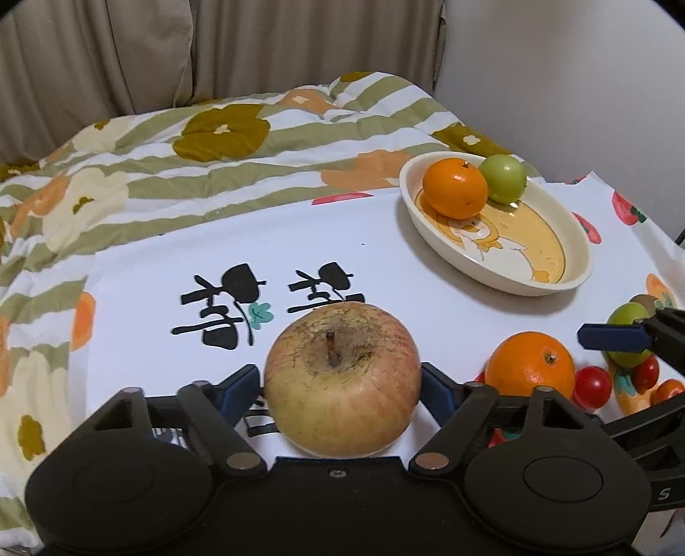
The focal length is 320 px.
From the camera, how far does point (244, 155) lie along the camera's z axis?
68.1 centimetres

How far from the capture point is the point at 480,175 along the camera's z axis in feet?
0.824

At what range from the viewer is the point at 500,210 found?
0.296 metres

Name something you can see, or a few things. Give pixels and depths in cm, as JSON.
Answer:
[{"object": "yellow-red apple", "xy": [342, 380], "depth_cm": 11.6}]

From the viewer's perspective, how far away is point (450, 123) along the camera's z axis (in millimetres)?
851

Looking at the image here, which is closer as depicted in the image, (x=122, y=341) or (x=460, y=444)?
(x=460, y=444)

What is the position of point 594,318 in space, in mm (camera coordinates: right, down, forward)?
(236, 20, 222)

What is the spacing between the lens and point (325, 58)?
1.006 meters

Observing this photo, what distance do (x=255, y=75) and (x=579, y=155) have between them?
1167mm

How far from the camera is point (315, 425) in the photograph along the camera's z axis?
0.113 meters

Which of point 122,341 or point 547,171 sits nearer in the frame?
point 122,341

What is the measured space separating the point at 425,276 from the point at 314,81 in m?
1.211

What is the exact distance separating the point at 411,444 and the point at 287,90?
1.303 m

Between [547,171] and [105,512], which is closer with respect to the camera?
[105,512]

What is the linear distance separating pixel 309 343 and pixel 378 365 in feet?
0.097

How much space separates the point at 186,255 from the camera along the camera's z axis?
0.764 feet

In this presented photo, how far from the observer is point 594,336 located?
0.160 meters

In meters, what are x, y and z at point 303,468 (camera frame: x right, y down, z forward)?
(-0.007, 0.036, 0.060)
